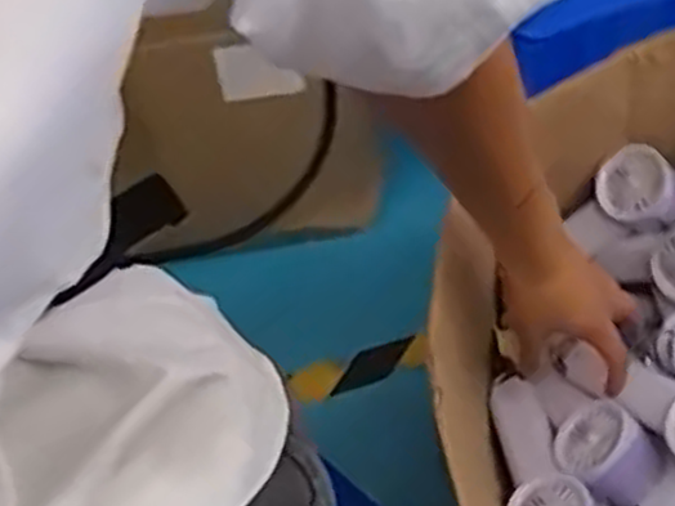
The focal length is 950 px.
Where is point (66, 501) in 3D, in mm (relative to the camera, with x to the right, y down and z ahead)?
(-85, 82, 329)

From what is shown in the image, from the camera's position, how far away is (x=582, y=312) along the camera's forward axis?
0.631 metres

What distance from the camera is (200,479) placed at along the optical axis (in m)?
0.347

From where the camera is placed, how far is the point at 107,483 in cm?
33.6

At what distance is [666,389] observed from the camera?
0.679m

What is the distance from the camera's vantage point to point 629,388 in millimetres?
694

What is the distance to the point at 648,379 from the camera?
688 mm

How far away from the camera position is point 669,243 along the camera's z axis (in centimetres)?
73.1

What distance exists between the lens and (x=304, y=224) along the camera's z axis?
1.122 m

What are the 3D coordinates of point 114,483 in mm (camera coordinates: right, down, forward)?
(-72, 78, 337)

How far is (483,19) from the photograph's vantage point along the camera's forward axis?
35.0 cm
